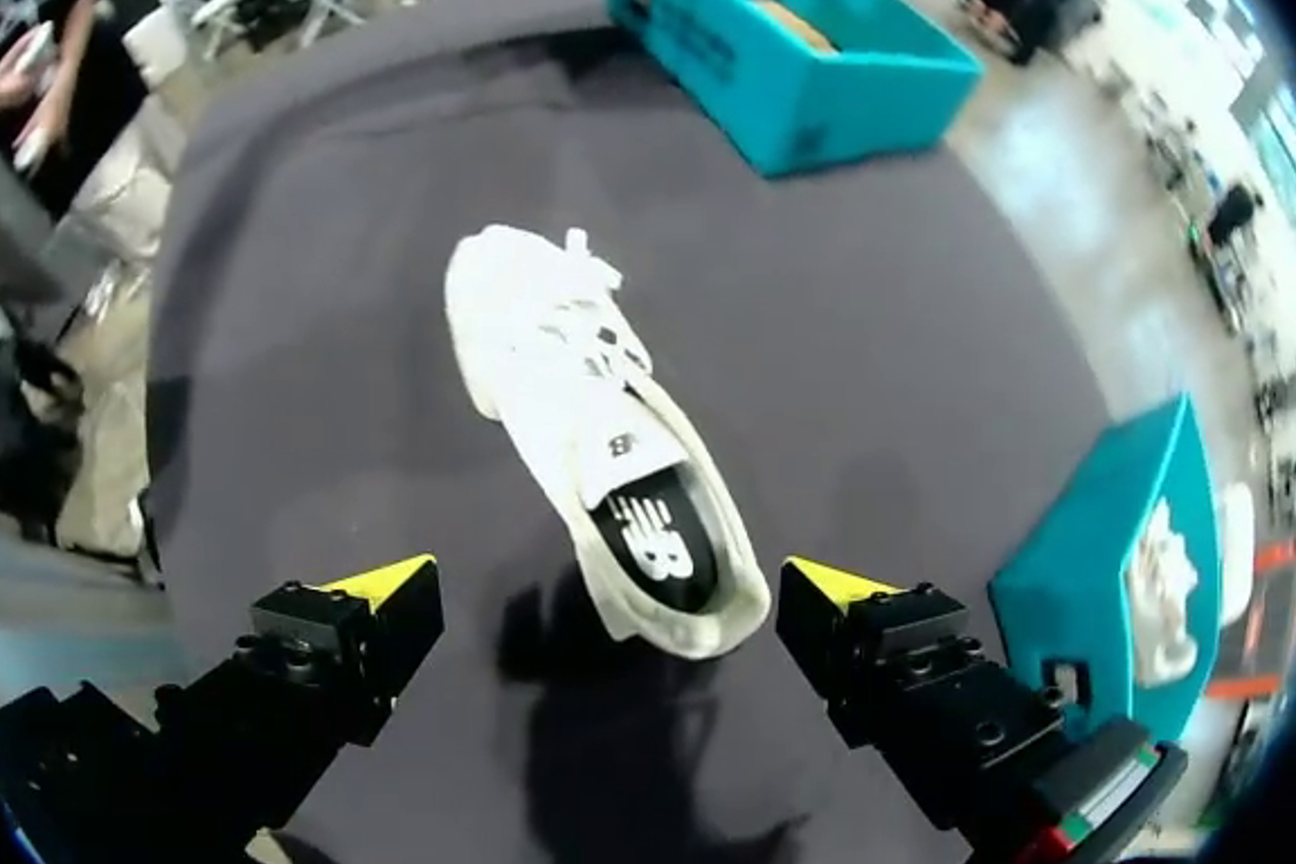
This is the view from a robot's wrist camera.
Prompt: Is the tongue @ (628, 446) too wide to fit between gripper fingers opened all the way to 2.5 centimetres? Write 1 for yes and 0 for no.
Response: 1

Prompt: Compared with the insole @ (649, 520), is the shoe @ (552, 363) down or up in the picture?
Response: up

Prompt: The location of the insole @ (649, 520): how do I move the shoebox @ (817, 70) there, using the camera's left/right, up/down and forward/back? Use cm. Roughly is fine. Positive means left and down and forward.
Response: [13, 31, -1]

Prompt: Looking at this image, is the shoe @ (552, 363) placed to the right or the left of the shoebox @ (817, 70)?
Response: left

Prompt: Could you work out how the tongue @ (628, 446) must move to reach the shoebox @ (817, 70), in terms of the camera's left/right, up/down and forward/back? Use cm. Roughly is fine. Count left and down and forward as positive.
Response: [-15, -26, 7]

